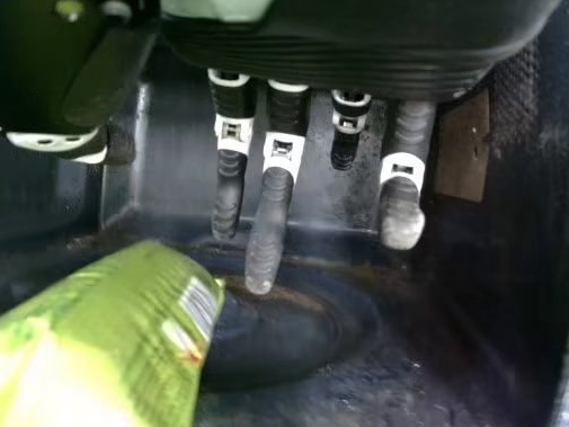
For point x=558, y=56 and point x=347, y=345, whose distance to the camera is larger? Of point x=558, y=56 and point x=347, y=345, the more remote from the camera is point x=347, y=345.
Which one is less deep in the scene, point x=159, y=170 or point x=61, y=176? Of point x=159, y=170 and point x=61, y=176, nearest the camera position is point x=61, y=176.
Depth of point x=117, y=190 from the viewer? Along the camera's viewing axis, point x=117, y=190 is 41.9 cm out.
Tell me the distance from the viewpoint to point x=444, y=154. Looking through the camera, point x=444, y=154 is about 27.1 cm away.
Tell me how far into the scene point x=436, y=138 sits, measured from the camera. The camera sees point x=436, y=138 at a depth of 30.1 cm.
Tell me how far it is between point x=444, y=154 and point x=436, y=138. Between point x=444, y=154 and point x=436, y=138, the distance is 3.6 cm.
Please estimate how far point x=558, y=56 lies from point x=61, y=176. The Euclidean distance from point x=558, y=56 to point x=61, y=176 measures 38.1 cm.
